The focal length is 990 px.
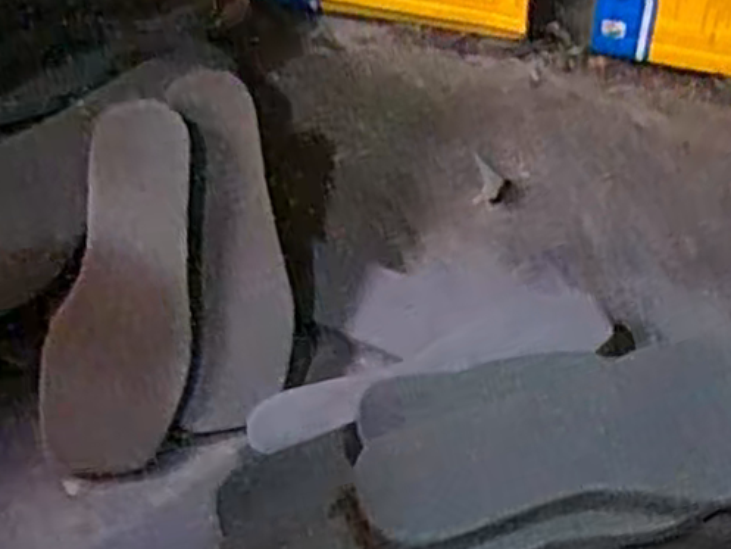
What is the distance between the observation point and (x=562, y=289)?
0.763 m

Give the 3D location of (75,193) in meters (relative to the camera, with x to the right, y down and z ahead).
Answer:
(-0.194, -0.052, 0.713)

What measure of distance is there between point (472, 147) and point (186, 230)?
26.7 cm

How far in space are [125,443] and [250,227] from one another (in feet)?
0.571

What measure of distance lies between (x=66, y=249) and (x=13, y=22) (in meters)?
0.161

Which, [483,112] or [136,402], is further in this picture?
[483,112]

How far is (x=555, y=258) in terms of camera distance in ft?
2.565

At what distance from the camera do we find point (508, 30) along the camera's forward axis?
940 mm

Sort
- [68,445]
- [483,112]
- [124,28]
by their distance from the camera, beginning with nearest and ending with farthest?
[68,445] → [124,28] → [483,112]

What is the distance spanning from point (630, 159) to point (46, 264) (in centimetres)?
46.1

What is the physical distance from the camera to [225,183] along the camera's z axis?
0.727 metres

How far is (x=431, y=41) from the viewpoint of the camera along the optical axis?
960 millimetres

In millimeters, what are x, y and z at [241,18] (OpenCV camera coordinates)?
(-111, -235, 978)

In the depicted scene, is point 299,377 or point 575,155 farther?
point 575,155

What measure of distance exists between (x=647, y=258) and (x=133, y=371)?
395mm

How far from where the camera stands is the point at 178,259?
0.711 m

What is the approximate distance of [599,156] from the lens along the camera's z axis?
0.829 m

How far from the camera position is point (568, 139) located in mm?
840

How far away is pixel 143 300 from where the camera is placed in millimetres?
713

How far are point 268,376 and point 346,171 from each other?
0.230 meters

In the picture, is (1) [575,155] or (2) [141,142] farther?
(1) [575,155]

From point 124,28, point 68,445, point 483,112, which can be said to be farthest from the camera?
point 483,112

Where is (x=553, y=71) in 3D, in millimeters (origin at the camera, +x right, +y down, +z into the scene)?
(171, -181, 904)
